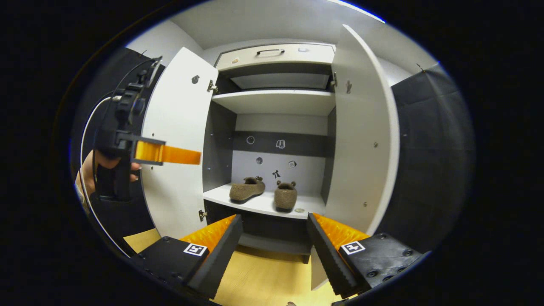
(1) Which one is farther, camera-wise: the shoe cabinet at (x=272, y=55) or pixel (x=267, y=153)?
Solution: I think pixel (x=267, y=153).
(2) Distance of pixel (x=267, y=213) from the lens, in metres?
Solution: Looks like 0.412 metres.
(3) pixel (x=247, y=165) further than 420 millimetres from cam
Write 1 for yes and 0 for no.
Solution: 1
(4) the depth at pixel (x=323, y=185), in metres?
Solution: Approximately 0.606 metres.
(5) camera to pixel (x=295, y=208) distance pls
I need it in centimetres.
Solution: It's 45.1 centimetres away.
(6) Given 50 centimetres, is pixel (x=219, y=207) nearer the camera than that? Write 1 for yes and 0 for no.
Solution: 0
